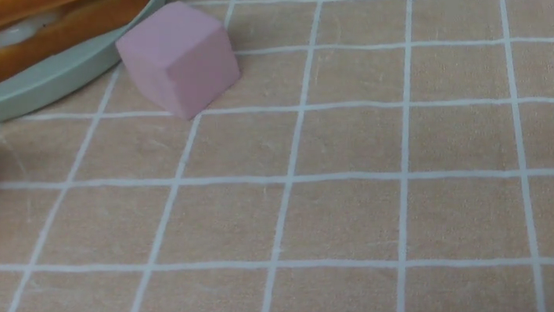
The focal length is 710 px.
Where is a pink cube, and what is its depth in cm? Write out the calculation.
Location: (176, 52)
Edge pixels: (149, 16), (213, 100)
Span in the image = √((213 - 149)² + (100 - 16)²) = 106 px
Actual span ≈ 4.8 cm
Distance = focal length × actual span / span in the image = 710 × 4.8 / 106 = 32.2 cm
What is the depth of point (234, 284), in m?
0.262
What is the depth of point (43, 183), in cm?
30.9
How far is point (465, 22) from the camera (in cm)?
35.4
